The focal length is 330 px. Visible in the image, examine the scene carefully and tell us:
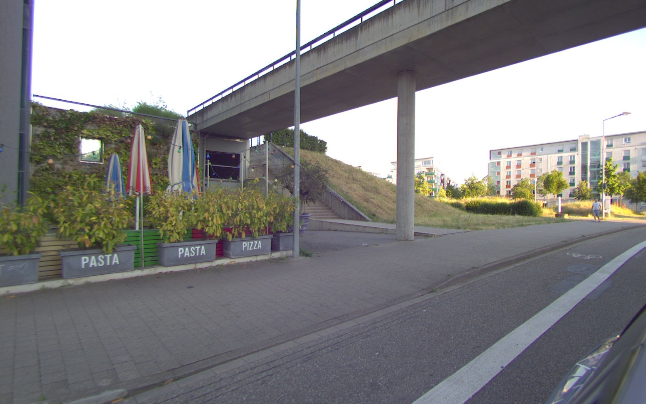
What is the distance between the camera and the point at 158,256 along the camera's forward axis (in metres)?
6.45

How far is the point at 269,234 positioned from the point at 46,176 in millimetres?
14293

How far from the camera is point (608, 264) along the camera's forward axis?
25.1 ft

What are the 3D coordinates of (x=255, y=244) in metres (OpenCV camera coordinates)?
(-1.37, 0.98, 7.27)

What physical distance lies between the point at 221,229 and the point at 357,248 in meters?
3.65

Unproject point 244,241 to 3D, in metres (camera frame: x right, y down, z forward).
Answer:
(-1.57, 0.89, 7.05)

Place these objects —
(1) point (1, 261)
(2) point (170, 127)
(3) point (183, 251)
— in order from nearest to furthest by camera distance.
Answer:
(1) point (1, 261), (3) point (183, 251), (2) point (170, 127)

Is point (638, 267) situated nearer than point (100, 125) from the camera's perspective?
Yes

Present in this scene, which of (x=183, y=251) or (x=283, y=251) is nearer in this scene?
(x=183, y=251)

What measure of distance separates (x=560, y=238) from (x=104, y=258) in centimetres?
1351

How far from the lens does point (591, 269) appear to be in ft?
23.6

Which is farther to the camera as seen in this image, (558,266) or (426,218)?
(426,218)

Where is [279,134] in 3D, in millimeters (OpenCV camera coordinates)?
(-3197, -4917, 26964)

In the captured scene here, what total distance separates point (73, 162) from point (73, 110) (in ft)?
7.94

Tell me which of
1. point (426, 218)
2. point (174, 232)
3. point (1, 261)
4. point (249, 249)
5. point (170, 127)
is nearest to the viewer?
point (1, 261)

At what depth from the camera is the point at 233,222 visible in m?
7.11

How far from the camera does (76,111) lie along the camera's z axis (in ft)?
53.9

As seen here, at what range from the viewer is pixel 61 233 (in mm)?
5506

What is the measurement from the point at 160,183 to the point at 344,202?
14.8 meters

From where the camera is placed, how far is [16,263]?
4.77 metres

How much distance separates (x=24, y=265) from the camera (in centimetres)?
481

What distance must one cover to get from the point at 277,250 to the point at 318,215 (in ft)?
36.7

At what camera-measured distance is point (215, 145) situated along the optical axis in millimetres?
21378
